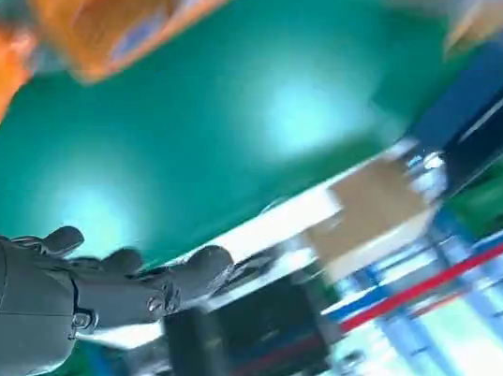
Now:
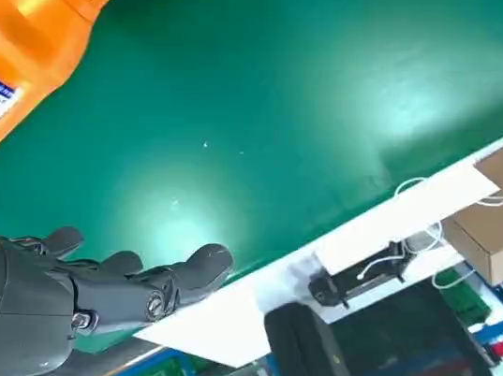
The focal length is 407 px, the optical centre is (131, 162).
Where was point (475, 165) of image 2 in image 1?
[325, 189]
